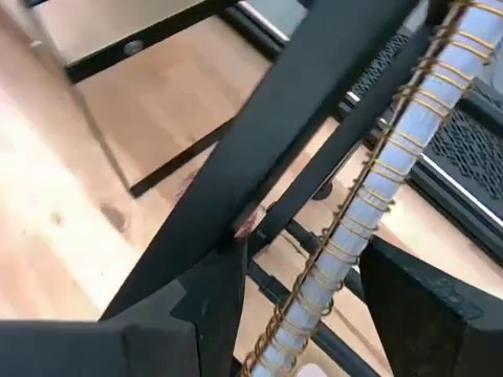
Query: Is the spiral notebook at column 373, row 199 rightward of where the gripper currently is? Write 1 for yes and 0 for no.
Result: 1
